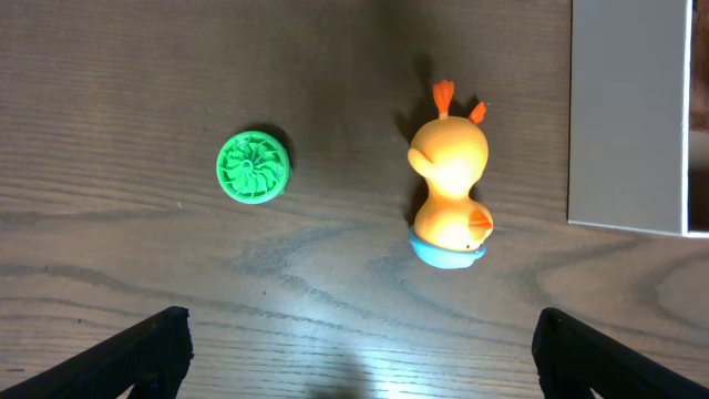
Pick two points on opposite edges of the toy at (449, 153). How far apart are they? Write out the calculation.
Real size ≈ 12.2 cm
Edge pixels: (448, 81), (451, 267)
Size in pixels = √((451 − 448)² + (267 − 81)²) = 186 px
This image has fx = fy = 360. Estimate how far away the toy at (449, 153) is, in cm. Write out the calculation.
Distance = focal length × real size / size in pixels = 360 × 12.2 / 186 = 23.6 cm
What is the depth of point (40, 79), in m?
0.28
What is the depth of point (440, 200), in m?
0.24
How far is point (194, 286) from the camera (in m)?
0.28
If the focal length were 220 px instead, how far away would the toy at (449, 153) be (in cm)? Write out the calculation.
Distance = focal length × real size / size in pixels = 220 × 12.2 / 186 = 14.4 cm
